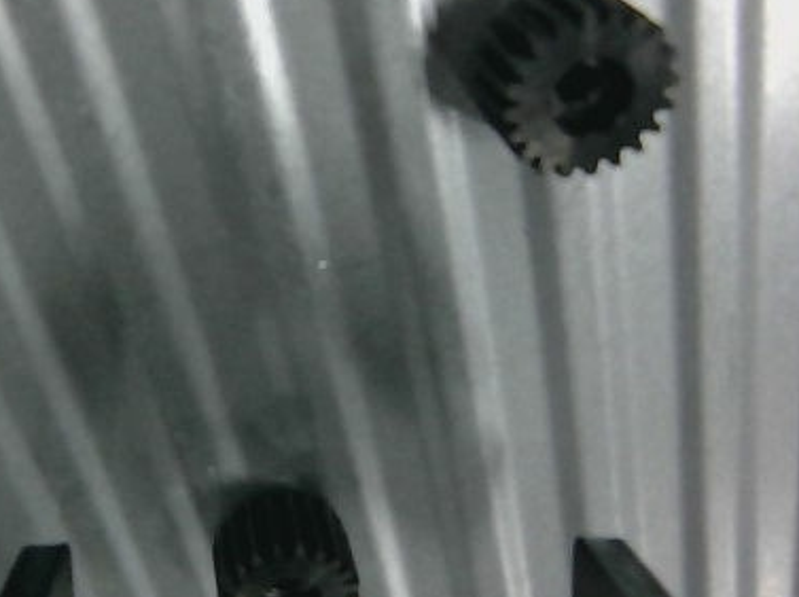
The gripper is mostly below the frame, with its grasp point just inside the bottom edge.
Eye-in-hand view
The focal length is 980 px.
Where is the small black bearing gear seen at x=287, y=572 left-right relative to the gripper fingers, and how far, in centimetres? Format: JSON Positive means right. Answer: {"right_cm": -0.6}
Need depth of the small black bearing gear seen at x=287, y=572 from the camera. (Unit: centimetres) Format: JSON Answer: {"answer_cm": 14.4}
